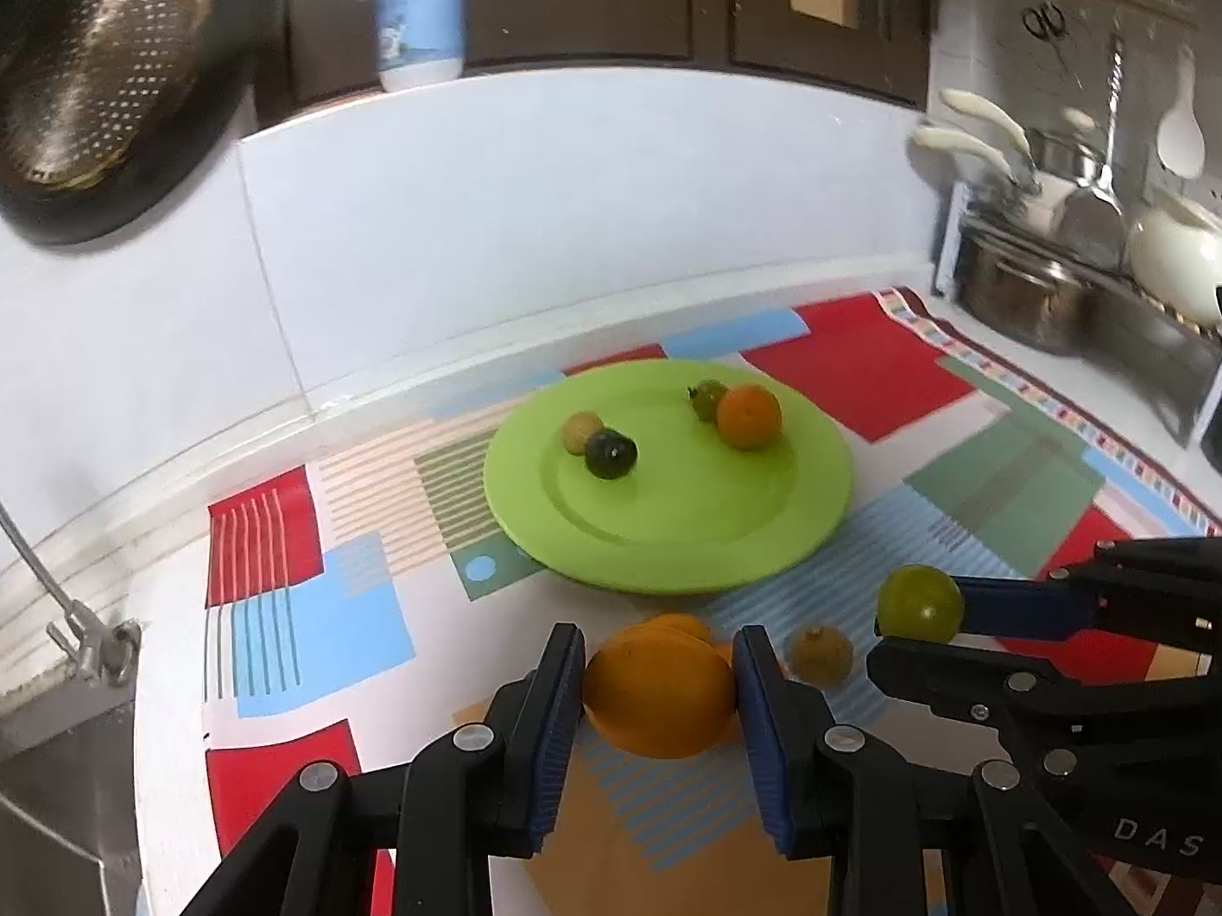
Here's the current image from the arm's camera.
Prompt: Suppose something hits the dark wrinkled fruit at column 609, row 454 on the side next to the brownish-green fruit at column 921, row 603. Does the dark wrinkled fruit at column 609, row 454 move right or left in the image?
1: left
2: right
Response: 1

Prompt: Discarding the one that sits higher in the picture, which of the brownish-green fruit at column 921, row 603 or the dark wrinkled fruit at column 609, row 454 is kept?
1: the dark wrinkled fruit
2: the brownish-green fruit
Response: 2

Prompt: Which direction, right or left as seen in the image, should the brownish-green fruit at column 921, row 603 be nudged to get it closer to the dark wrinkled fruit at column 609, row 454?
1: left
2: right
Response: 1

